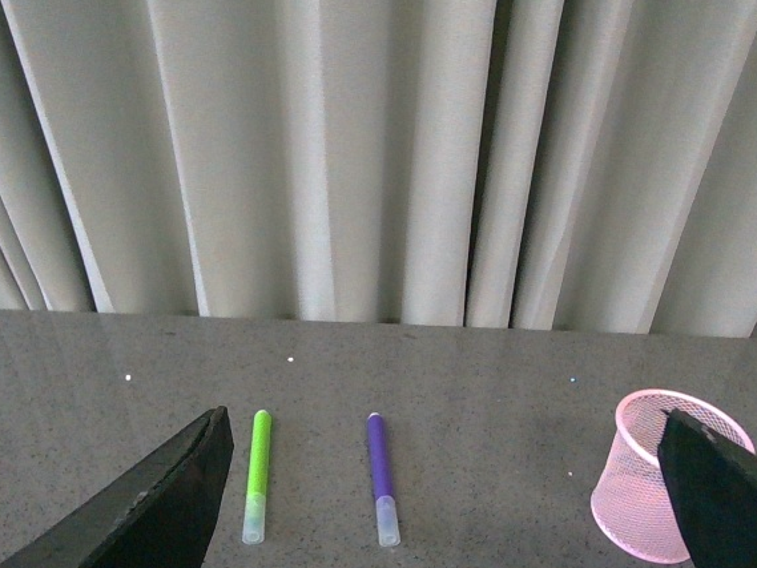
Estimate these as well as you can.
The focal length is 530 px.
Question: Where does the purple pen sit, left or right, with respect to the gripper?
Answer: Pretty sure it's left.

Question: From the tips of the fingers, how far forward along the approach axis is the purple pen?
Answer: That'd be 23.8 cm.

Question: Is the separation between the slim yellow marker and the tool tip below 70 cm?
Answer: yep

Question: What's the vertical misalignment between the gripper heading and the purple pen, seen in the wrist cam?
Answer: Jog 26.6 cm down.

